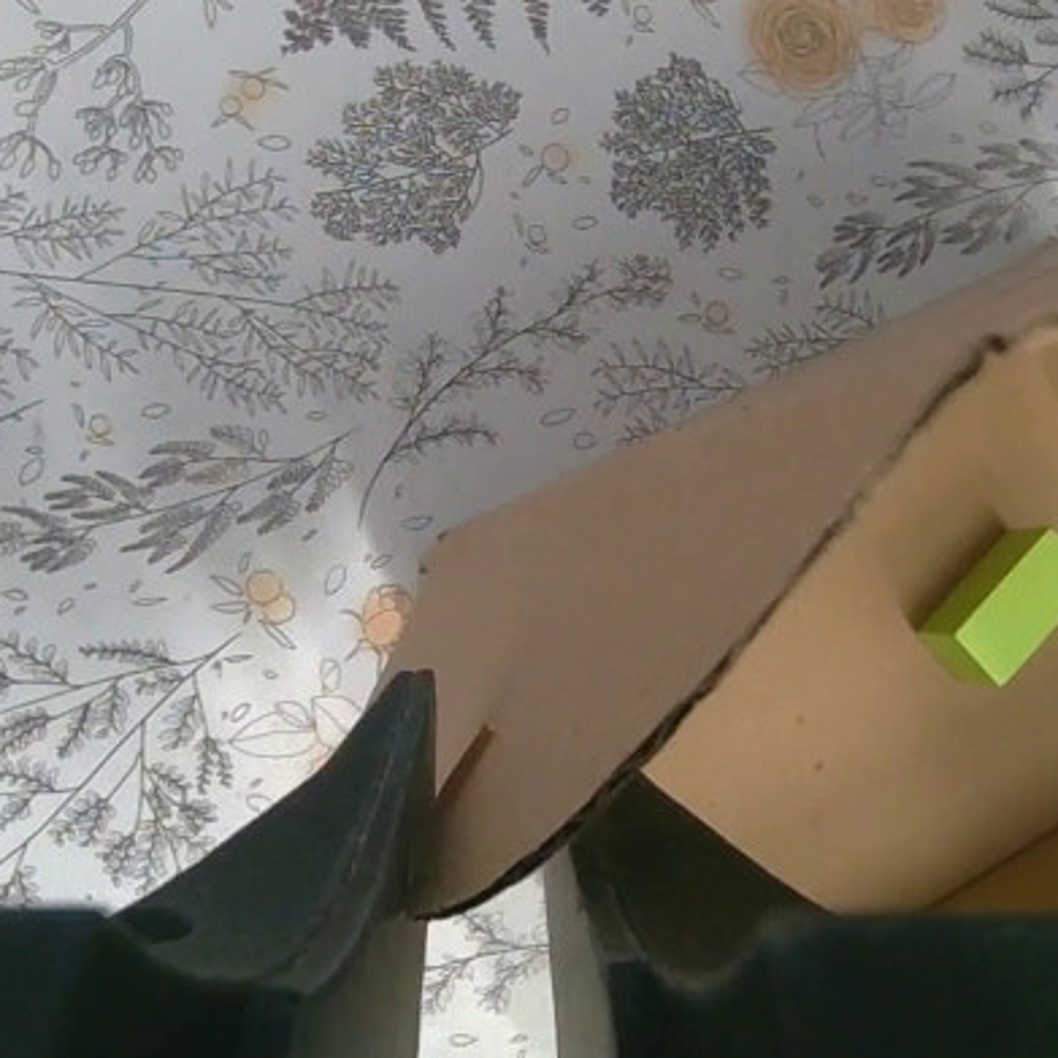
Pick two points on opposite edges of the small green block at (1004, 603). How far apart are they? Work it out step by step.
True size ≈ 3.2 cm
Endpoints: (970, 571), (1045, 641)
Apparent size = sqrt((1045 - 970)^2 + (641 - 571)^2) = 103 px
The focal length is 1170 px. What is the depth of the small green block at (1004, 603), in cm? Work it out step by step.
Depth = focal length * true size / apparent size = 1170 * 3.2 / 103 = 36.3 cm
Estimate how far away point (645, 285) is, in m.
0.38
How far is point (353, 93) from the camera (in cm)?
35.9
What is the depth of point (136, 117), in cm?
34.5
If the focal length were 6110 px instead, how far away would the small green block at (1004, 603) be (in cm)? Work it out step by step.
Depth = focal length * true size / apparent size = 6110 * 3.2 / 103 = 189.8 cm
